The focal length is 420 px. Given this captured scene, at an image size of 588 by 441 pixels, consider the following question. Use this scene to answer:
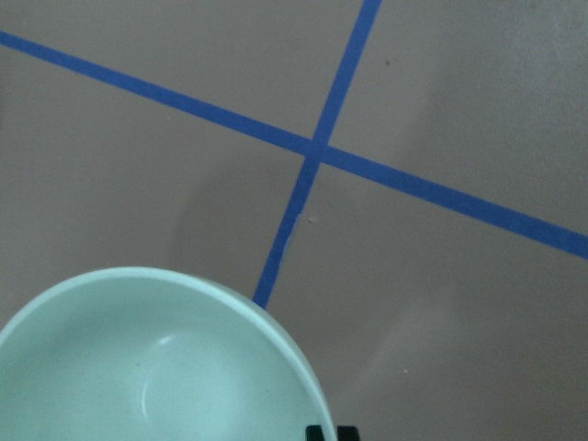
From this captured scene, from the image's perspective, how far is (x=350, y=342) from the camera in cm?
25.0

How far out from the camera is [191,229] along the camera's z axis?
286 mm

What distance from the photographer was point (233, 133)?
10.90 inches

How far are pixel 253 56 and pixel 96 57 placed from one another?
12.8 centimetres

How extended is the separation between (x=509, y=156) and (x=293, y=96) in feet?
0.423

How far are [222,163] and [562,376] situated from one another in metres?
0.227

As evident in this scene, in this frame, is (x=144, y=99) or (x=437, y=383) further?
(x=144, y=99)

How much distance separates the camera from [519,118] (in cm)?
22.3

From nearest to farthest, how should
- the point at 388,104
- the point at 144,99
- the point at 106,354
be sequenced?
the point at 106,354 < the point at 388,104 < the point at 144,99

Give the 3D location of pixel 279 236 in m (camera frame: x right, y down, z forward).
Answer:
(-0.009, 0.011, 0.266)

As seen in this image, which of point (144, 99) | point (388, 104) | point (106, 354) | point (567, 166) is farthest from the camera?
point (144, 99)

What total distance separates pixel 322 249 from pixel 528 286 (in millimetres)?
113

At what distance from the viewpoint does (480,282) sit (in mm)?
228

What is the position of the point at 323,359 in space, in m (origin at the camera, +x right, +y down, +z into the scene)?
(0.018, 0.085, 0.255)

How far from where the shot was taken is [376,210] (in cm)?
24.6

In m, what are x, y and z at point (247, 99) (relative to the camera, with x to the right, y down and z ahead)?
(-0.030, -0.077, 0.274)

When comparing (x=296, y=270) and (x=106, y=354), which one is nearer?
(x=106, y=354)

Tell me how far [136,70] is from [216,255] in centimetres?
14.6

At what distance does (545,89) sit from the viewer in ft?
0.720

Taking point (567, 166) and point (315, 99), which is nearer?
point (567, 166)

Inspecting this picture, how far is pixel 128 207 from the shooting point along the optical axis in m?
0.303

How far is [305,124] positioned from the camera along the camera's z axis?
10.30 inches

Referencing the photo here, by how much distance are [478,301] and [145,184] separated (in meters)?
0.226
